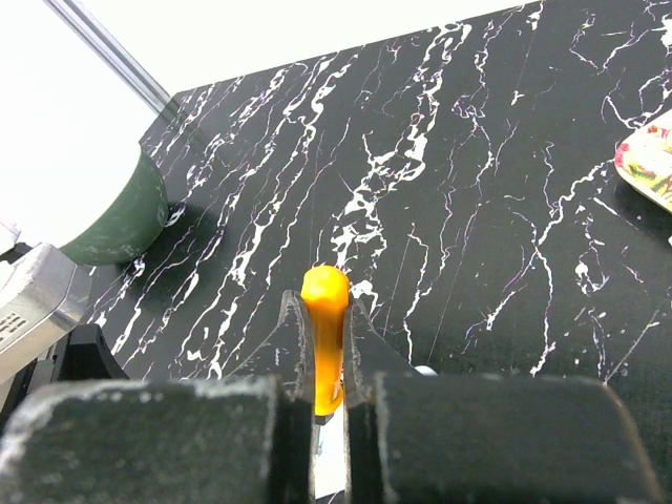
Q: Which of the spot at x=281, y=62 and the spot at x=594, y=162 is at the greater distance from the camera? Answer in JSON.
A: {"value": "spot at x=281, y=62"}
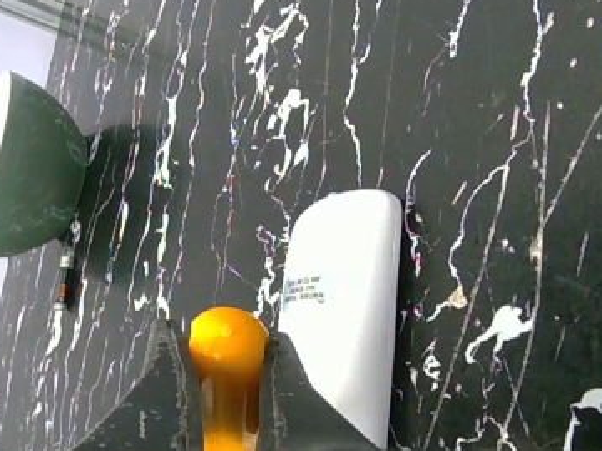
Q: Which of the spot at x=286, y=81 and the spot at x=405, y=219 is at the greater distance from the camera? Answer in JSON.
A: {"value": "spot at x=286, y=81"}
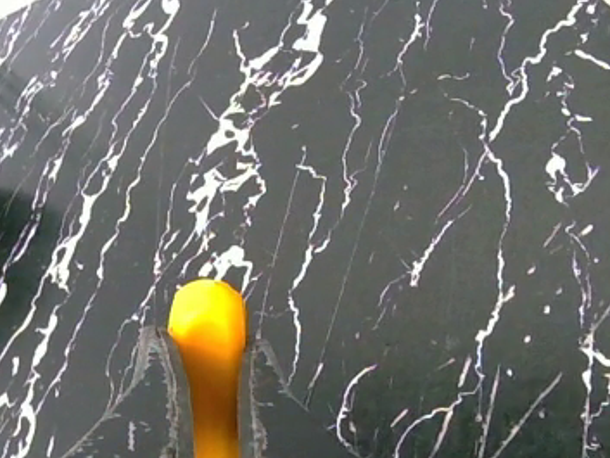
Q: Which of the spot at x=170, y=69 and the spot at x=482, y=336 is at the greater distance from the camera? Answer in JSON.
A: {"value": "spot at x=170, y=69"}
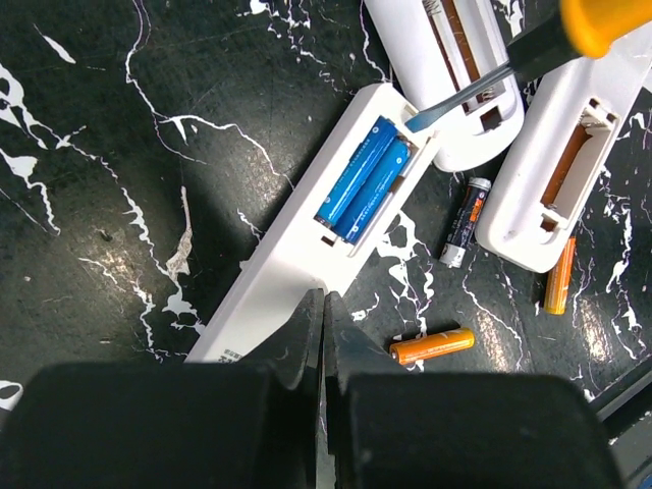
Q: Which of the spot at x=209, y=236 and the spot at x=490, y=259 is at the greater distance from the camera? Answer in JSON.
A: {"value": "spot at x=490, y=259"}
